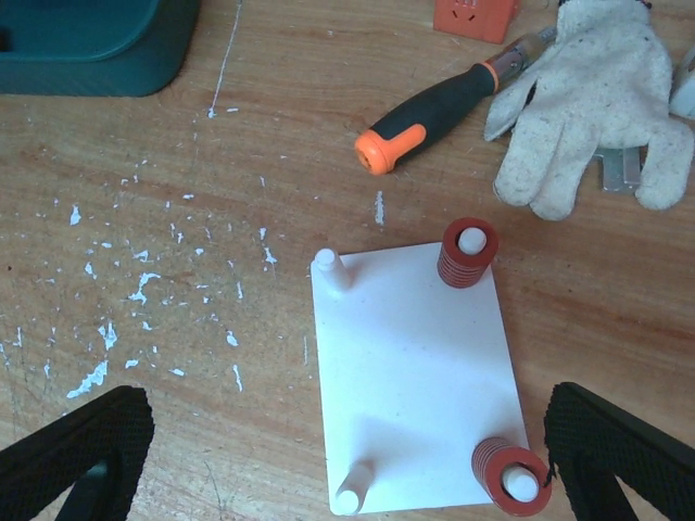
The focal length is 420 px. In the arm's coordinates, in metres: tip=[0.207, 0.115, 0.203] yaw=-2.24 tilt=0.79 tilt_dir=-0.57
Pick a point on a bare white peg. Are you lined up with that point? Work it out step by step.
Bare white peg: at (351, 494)
Going straight down, the gripper lands at: (381, 399)
Gap right in the image ≈ -0.012 m
Gap up in the image ≈ -0.043 m
Image right, in the arm's axes = (cos(yaw), sin(yaw)) = (cos(-2.24), sin(-2.24)) = (-0.620, -0.784)
Image up, in the arm's axes = (-sin(yaw), cos(yaw)) = (0.784, -0.620)
Move = gap right · image right + gap up · image up = -0.012 · (-0.620, -0.784) + (-0.043) · (0.784, -0.620) = (-0.026, 0.036) m
New position = tip + move = (0.207, 0.115) + (-0.026, 0.036) = (0.181, 0.151) m
Length of the move = √((-0.026)² + 0.036²) = 0.044 m
Lined up (within 0.02 m)? 0.044 ≥ 0.02, so no
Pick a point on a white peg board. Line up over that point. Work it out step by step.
White peg board: at (418, 385)
Going straight down, the gripper lands at: (381, 399)
Gap right in the image ≈ 0.023 m
Gap up in the image ≈ 0.008 m
Image right, in the arm's axes = (cos(yaw), sin(yaw)) = (cos(-2.24), sin(-2.24)) = (-0.620, -0.784)
Image up, in the arm's axes = (-sin(yaw), cos(yaw)) = (0.784, -0.620)
Move = gap right · image right + gap up · image up = 0.023 · (-0.620, -0.784) + 0.008 · (0.784, -0.620) = (-0.008, -0.023) m
New position = tip + move = (0.207, 0.115) + (-0.008, -0.023) = (0.199, 0.092) m
Length of the move = √((-0.008)² + (-0.023)²) = 0.024 m
Already lined up (within 0.02 m)? 0.024 ≥ 0.02, so no
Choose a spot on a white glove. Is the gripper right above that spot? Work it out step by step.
White glove: at (599, 81)
Going straight down, the gripper lands at: (381, 399)
Gap right in the image ≈ 0.147 m
Gap up in the image ≈ 0.194 m
Image right, in the arm's axes = (cos(yaw), sin(yaw)) = (cos(-2.24), sin(-2.24)) = (-0.620, -0.784)
Image up, in the arm's axes = (-sin(yaw), cos(yaw)) = (0.784, -0.620)
Move = gap right · image right + gap up · image up = 0.147 · (-0.620, -0.784) + 0.194 · (0.784, -0.620) = (0.061, -0.236) m
New position = tip + move = (0.207, 0.115) + (0.061, -0.236) = (0.268, -0.121) m
Length of the move = √(0.061² + (-0.236)²) = 0.244 m
Lined up (within 0.02 m)? 0.244 ≥ 0.02, so no
